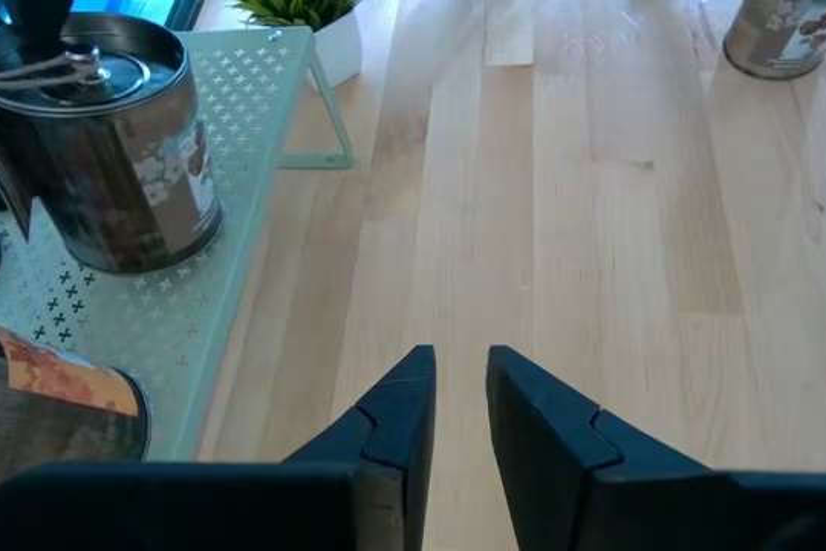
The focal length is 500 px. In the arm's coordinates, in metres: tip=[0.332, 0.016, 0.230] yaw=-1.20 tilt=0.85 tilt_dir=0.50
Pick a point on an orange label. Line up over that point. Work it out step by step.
Orange label: at (49, 374)
Going straight down, the gripper lands at: (485, 484)
Offset right in the picture ≈ -0.152 m
Offset up in the picture ≈ 0.020 m
Picture right, in the arm's axes = (cos(yaw), sin(yaw)) = (cos(-1.20), sin(-1.20)) = (0.362, -0.932)
Picture up, in the arm's axes = (-sin(yaw), cos(yaw)) = (0.932, 0.362)
Move = offset right × picture right + offset up × picture up = -0.152 × (0.362, -0.932) + 0.020 × (0.932, 0.362) = (-0.036, 0.149) m
New position = tip + move = (0.332, 0.016) + (-0.036, 0.149) = (0.296, 0.165) m
Length of the move = √((-0.036)² + 0.149²) = 0.153 m
Lined up before the move (within 0.02 m)? 0.153 ≥ 0.02, so no
